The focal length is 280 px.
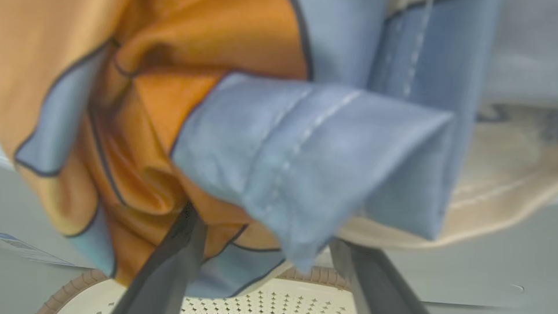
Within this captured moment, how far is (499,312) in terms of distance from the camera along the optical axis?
37.0 centimetres

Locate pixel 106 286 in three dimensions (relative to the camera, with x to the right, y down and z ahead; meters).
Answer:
(-0.137, 0.104, 0.214)

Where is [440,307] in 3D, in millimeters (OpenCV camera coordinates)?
(205, 191, 361)

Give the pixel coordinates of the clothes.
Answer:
(295, 133)

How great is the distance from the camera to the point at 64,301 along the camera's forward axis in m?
0.196

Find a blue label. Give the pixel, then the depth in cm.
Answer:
[10, 243], 25.2 cm

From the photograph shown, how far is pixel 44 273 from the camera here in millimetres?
334

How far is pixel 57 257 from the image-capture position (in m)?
0.282

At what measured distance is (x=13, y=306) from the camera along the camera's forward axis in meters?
0.313

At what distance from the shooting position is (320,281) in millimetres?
222

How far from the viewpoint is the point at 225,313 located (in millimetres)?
287

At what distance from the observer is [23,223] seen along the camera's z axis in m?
0.202

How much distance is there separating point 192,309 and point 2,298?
0.260 metres
